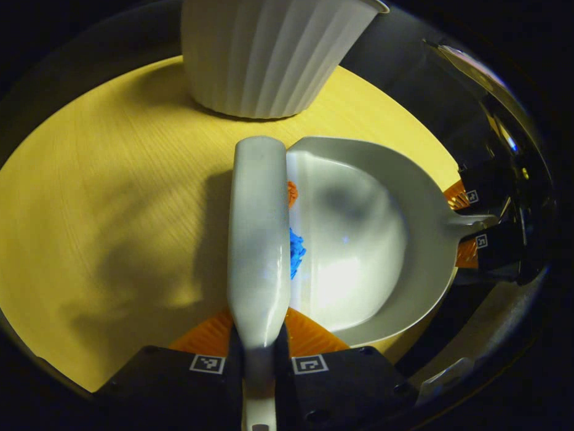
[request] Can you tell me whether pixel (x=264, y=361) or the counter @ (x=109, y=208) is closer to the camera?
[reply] pixel (x=264, y=361)
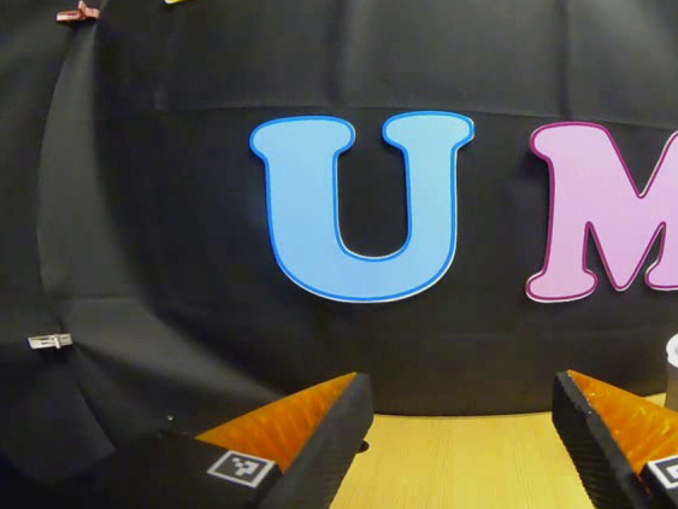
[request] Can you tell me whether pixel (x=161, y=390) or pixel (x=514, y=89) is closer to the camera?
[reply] pixel (x=514, y=89)
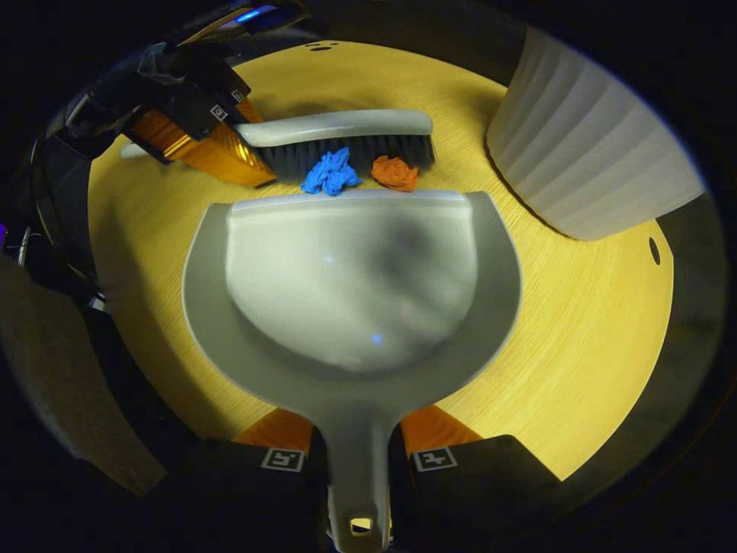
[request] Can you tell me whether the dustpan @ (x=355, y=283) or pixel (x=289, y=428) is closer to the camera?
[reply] pixel (x=289, y=428)
